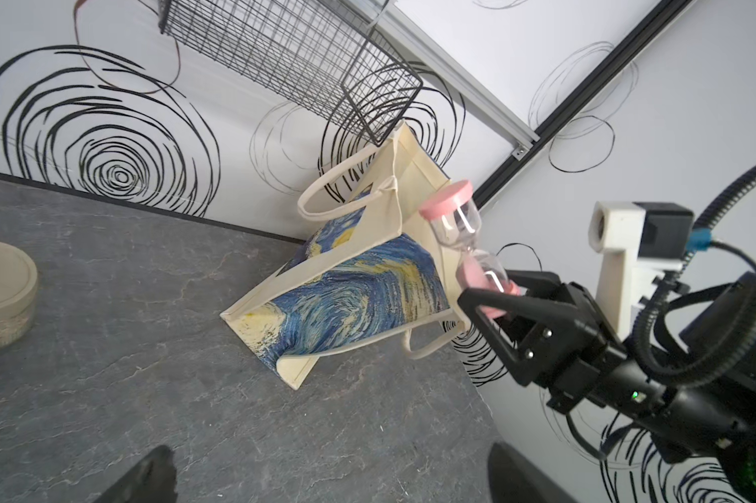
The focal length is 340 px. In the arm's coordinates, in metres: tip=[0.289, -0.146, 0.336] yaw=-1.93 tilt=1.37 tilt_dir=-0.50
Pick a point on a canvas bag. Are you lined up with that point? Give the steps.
Canvas bag: at (351, 293)
Where the gripper would land, going straight down: below the image
Error right in the image ≈ 0.146 m
Error up in the image ≈ 0.279 m
Image right, in the arm's axes = (cos(yaw), sin(yaw)) = (cos(-1.93), sin(-1.93)) = (-0.352, -0.936)
Image up, in the arm's axes = (-sin(yaw), cos(yaw)) = (0.936, -0.352)
Move = error right × image right + error up × image up = 0.146 × (-0.352, -0.936) + 0.279 × (0.936, -0.352) = (0.210, -0.235) m
Goal = tip + move = (0.289, -0.146) + (0.210, -0.235) = (0.499, -0.381) m
Length of the move = √(0.210² + (-0.235)²) = 0.315 m
Lined up (within 0.02 m)? 0.315 ≥ 0.02, so no
